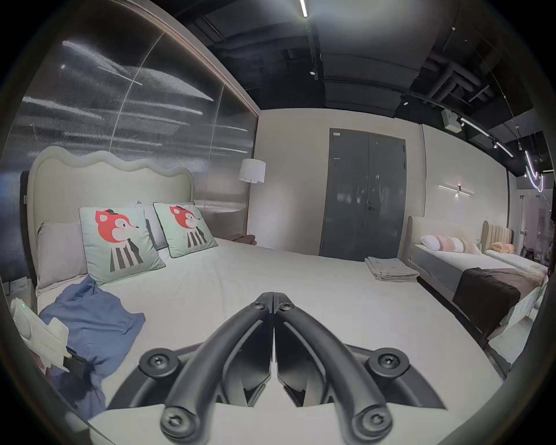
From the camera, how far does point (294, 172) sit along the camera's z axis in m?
2.760

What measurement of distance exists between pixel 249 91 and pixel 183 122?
2.498 meters

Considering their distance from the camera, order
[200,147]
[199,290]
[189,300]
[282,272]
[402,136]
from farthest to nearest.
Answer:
[402,136] > [200,147] > [282,272] > [199,290] > [189,300]

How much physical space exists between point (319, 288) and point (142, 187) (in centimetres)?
137.9

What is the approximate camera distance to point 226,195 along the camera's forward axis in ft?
7.448

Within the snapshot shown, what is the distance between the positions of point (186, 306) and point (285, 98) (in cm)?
358.4

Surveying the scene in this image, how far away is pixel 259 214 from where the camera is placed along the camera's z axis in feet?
9.765

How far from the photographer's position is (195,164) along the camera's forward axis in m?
1.590

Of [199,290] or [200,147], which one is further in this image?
[200,147]

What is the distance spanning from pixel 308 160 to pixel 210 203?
1766 millimetres

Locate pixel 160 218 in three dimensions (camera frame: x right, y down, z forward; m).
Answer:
(-0.762, -0.029, 0.893)

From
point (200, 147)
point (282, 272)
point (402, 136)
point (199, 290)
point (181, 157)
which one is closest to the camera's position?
point (199, 290)

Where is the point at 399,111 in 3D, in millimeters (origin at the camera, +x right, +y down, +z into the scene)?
(2318, -2131, 2091)

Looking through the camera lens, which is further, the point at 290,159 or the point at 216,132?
the point at 290,159

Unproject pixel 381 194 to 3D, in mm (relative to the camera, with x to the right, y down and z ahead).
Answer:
(1749, -486, 2396)

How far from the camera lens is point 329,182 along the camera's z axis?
8.592 ft

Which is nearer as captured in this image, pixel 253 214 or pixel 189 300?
pixel 189 300

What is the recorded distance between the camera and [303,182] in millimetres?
2735

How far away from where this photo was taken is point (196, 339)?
0.329 meters

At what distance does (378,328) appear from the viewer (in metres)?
0.408

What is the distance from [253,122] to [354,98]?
6.184ft

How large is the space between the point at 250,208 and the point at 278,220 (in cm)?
57.3

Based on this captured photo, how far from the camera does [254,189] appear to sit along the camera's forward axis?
2969 millimetres
